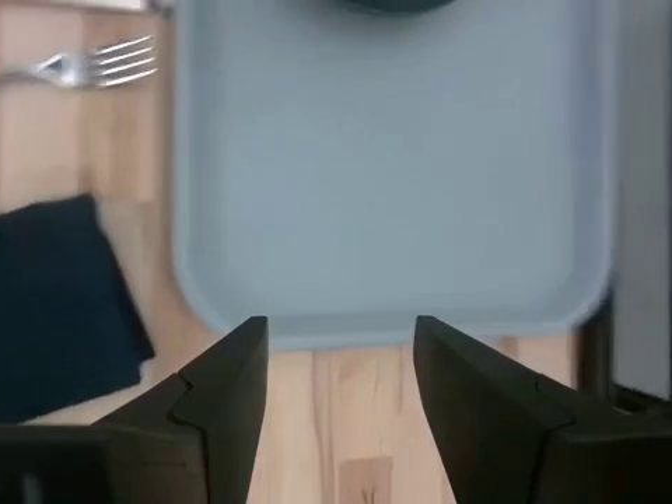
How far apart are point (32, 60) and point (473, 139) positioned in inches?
12.41

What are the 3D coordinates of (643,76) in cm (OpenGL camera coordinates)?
(106.8, 61.3, -167.5)

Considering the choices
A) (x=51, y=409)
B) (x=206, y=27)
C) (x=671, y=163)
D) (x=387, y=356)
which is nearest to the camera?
(x=51, y=409)

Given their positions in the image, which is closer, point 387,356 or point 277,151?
point 277,151

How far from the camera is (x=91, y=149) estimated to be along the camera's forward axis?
27.3 cm

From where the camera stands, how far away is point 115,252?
0.912ft

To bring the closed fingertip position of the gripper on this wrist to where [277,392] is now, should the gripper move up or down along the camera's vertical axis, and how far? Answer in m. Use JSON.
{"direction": "down", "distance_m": 0.080}

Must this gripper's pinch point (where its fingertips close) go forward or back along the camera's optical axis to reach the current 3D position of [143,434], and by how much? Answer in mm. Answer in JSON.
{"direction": "back", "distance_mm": 70}

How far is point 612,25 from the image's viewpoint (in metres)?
0.40

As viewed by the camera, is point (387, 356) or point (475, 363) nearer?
point (475, 363)

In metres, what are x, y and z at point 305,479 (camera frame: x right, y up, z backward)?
(-0.022, -0.164, -0.325)

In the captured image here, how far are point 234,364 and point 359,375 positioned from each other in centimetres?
27.6

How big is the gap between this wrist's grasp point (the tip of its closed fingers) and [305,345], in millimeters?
199

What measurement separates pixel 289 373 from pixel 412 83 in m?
0.23

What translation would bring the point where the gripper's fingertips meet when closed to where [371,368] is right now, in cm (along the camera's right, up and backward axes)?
(2.5, -6.9, -23.4)

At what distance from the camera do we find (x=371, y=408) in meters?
0.34

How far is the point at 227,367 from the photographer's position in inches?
2.95

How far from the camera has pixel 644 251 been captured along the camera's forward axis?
1.68 meters

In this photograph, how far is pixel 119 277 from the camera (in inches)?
10.85

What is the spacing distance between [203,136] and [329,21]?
0.13 meters

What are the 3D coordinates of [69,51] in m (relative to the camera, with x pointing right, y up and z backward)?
(-0.165, 0.125, -0.267)

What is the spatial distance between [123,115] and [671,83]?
6.651ft

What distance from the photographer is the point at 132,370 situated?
0.27 m

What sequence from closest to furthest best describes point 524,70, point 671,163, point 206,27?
point 206,27
point 524,70
point 671,163

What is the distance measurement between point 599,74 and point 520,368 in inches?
16.10

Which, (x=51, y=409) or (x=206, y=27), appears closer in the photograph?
(x=51, y=409)

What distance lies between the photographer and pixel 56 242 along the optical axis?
25.9 cm
